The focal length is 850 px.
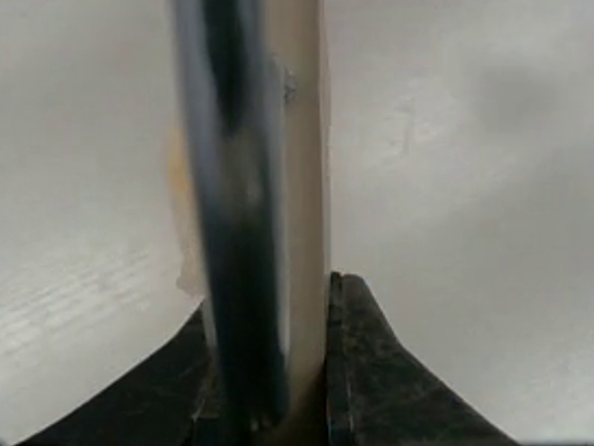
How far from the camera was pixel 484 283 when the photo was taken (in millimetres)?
397

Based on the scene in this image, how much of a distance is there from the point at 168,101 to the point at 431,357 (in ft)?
0.556

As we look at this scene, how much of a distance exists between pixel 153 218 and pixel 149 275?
2.6 cm

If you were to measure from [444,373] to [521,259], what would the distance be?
64mm

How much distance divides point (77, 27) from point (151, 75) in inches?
1.60

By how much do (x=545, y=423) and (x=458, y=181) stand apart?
4.69 inches

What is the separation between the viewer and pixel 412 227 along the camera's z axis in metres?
0.398

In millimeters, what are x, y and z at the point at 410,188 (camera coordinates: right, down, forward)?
(53, -17, 400)

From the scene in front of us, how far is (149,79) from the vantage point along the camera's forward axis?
0.395 m

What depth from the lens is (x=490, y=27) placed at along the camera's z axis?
0.412m

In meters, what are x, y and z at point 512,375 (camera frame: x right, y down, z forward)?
(0.100, 0.070, 0.394)

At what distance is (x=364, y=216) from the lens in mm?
396

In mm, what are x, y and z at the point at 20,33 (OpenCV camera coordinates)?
(-127, -87, 392)

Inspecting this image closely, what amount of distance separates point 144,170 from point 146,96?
0.113 feet

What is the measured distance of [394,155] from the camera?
40.1 cm

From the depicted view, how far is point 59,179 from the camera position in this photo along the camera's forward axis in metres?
0.387

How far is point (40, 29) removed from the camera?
1.291 feet

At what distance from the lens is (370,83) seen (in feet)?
1.323
